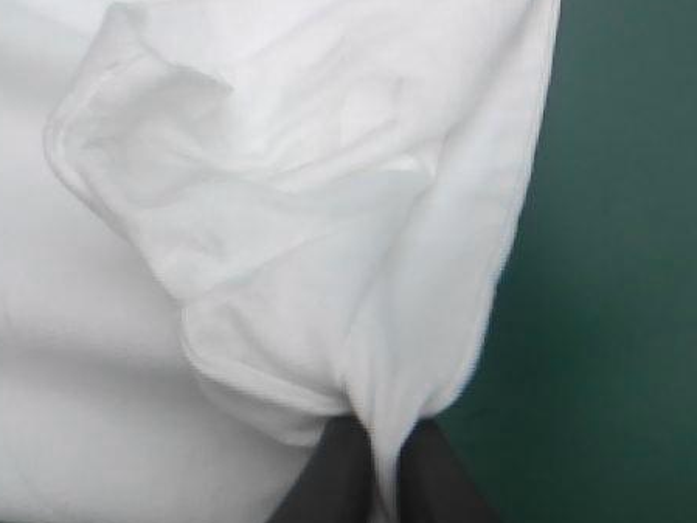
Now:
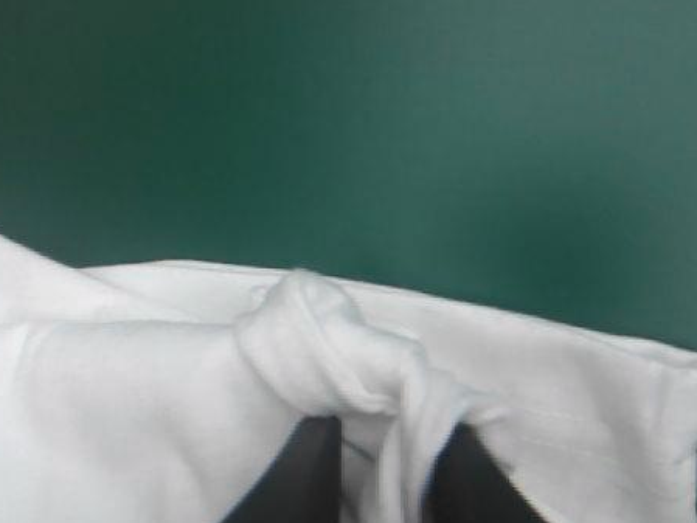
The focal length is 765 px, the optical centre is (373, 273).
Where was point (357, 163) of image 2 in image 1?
out of view
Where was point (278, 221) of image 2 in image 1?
out of view
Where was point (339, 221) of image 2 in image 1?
out of view
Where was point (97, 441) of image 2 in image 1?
out of view
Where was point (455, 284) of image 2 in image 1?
out of view
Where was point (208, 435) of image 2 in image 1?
out of view
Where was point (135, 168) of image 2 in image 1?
out of view
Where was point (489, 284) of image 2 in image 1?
out of view
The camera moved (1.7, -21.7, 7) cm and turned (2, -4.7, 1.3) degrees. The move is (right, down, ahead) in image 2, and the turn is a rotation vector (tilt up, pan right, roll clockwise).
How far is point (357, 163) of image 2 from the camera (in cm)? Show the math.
Match in image 1: out of view, so can't triangulate
Estimated depth ≈ 15.3 cm
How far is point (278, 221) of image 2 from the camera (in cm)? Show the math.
Match in image 1: out of view, so can't triangulate
Estimated depth ≈ 15.7 cm
